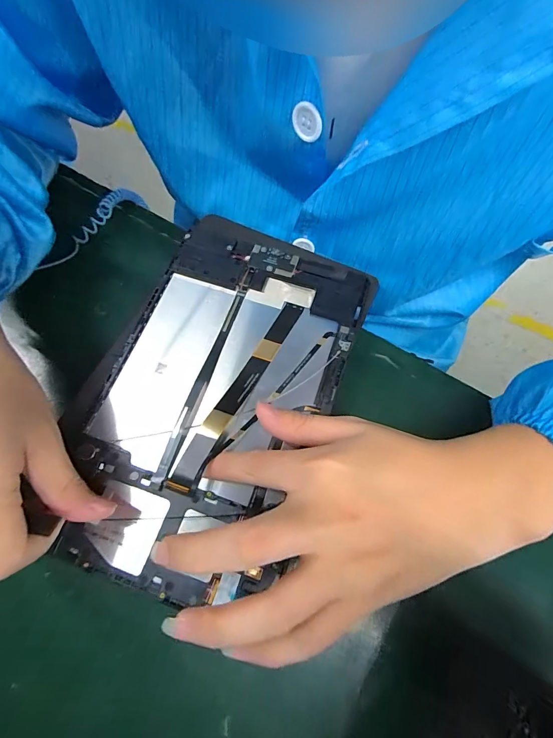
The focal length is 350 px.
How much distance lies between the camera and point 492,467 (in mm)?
179

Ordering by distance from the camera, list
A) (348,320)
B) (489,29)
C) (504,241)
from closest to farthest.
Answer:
(489,29) → (504,241) → (348,320)

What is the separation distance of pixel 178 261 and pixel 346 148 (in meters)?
0.14

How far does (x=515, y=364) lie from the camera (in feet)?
3.80

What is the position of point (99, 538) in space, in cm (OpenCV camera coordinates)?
(-10.2, 9.7, 20.5)

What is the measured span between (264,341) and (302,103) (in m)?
0.14

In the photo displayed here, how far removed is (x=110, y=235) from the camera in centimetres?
31.0

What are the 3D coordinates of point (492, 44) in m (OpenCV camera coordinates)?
(0.083, -0.126, 0.137)

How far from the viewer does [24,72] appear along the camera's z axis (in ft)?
0.73

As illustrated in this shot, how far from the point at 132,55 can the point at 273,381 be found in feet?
0.71

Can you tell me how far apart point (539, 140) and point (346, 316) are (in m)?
0.14

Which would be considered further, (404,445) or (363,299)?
(363,299)

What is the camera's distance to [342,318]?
0.26 metres

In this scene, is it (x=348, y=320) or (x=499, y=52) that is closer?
(x=499, y=52)

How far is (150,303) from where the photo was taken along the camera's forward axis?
0.26m

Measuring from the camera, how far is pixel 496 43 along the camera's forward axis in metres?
0.14

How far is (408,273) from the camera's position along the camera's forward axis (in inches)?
10.28

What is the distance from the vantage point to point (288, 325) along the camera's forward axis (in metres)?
0.26

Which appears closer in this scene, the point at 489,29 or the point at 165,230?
the point at 489,29

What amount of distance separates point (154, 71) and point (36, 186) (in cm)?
11.8

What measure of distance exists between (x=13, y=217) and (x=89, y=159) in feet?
0.62

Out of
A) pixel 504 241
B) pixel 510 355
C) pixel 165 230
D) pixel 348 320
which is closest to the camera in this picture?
pixel 504 241

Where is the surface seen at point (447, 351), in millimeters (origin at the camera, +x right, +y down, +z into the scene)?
(202, -20, 421)
